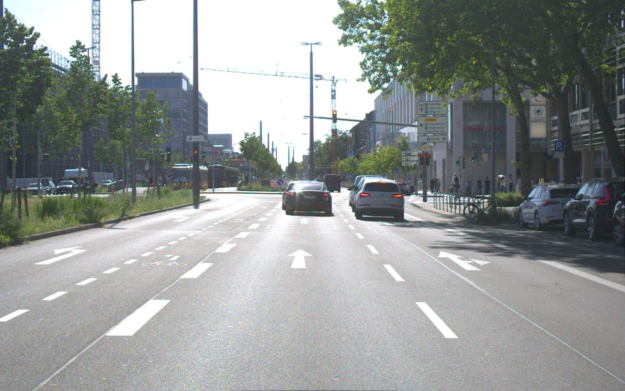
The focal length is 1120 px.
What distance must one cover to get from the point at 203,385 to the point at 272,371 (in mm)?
671

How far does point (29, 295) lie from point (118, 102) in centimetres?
2677

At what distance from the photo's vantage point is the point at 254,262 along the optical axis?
19150 millimetres

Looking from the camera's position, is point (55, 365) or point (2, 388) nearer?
point (2, 388)

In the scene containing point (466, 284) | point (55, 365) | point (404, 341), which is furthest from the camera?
point (466, 284)

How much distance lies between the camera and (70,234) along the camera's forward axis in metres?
26.6

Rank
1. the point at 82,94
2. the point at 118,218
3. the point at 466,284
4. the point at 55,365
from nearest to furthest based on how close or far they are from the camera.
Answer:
1. the point at 55,365
2. the point at 466,284
3. the point at 118,218
4. the point at 82,94

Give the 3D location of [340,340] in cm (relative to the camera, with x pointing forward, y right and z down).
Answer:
(1019, 27, 135)

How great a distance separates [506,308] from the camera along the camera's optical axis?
1304 centimetres

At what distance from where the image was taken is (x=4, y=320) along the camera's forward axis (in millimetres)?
11226

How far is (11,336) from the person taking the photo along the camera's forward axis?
10201 millimetres

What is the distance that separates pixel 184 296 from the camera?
1360 cm

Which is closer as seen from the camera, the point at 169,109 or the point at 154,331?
the point at 154,331

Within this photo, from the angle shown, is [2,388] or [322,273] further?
[322,273]

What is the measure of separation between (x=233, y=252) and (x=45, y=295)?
320 inches

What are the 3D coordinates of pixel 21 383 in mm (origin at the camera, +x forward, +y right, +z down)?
(7954, -2060, 1356)

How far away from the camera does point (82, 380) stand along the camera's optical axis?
26.6ft

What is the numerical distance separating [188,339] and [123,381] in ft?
6.48

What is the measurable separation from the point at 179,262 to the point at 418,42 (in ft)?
91.3

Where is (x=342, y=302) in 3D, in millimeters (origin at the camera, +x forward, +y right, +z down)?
(13280, 378, 1312)

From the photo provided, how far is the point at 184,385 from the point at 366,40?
150 ft

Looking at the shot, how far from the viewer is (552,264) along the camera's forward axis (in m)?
19.8

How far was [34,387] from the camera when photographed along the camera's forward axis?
7827 mm
